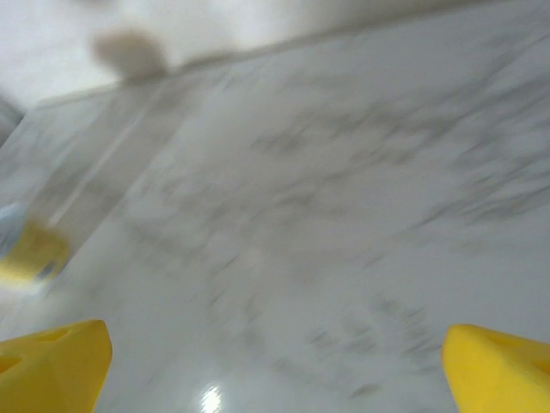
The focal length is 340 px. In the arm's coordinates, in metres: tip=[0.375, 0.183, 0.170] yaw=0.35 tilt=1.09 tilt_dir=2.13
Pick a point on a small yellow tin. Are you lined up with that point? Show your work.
Small yellow tin: pixel (35, 253)
Spot straight below the gripper: (368, 401)
Error right in the image ≈ -0.319 m
Error up in the image ≈ 0.143 m
Image right, in the arm's axes = (cos(yaw), sin(yaw)) = (cos(0.35), sin(0.35)) = (0.939, 0.343)
Image up, in the arm's axes = (-sin(yaw), cos(yaw)) = (-0.343, 0.939)
Move = error right × image right + error up × image up = -0.319 × (0.939, 0.343) + 0.143 × (-0.343, 0.939) = (-0.349, 0.025) m
Goal = tip + move = (0.375, 0.183) + (-0.349, 0.025) = (0.026, 0.208) m
Length of the move = √((-0.349)² + 0.025²) = 0.350 m
Lined up (within 0.02 m)? 0.350 ≥ 0.02, so no
